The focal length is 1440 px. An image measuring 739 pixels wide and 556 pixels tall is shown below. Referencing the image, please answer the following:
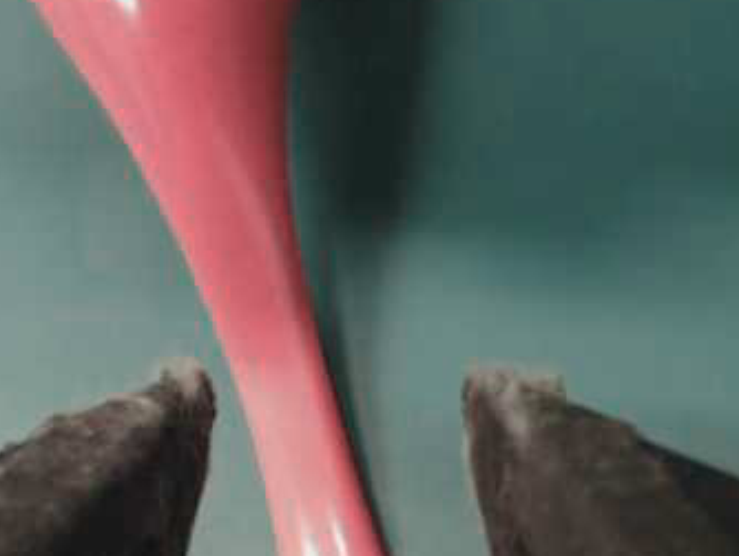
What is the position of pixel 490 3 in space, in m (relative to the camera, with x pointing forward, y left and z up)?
(0.207, -0.017, 0.039)

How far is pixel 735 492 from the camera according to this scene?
108 mm

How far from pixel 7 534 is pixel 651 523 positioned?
0.046 metres

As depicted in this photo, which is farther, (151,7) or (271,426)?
(271,426)

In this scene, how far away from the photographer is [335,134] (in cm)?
21.0

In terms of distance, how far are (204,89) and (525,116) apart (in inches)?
2.18

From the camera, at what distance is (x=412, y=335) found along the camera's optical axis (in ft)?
0.699

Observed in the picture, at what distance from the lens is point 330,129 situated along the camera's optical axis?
21.0cm

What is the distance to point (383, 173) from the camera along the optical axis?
0.689 ft

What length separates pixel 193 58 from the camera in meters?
0.170

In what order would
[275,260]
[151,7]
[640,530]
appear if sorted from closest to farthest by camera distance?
[640,530] → [151,7] → [275,260]

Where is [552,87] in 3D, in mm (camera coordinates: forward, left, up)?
(208, -26, 27)

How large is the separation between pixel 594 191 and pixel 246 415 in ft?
0.200

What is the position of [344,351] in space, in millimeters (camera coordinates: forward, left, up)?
(214, 4, -11)

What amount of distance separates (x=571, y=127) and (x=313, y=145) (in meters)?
0.037

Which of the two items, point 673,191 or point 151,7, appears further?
point 673,191

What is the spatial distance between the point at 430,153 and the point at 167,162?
0.045 meters

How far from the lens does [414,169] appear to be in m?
0.210

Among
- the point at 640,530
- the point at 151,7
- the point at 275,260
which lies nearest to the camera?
the point at 640,530

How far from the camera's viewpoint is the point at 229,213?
18.5cm

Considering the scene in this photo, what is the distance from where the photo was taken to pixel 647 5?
206 millimetres
